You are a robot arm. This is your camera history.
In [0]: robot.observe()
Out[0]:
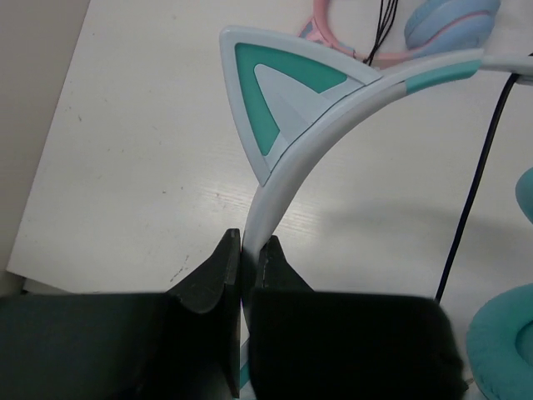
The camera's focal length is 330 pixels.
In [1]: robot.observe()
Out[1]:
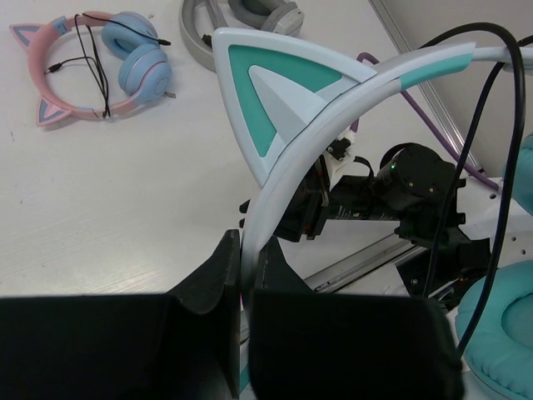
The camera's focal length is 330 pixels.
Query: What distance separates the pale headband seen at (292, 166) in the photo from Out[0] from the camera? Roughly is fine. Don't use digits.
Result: Eleven centimetres
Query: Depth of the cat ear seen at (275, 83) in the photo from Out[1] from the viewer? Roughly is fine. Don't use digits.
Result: Eleven centimetres
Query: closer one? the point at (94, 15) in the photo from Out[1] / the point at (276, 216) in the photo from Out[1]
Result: The point at (276, 216) in the photo from Out[1]
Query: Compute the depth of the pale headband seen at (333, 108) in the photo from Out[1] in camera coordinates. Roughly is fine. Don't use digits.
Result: Eleven centimetres
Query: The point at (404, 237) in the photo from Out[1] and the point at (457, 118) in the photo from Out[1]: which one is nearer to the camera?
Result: The point at (404, 237) in the photo from Out[1]
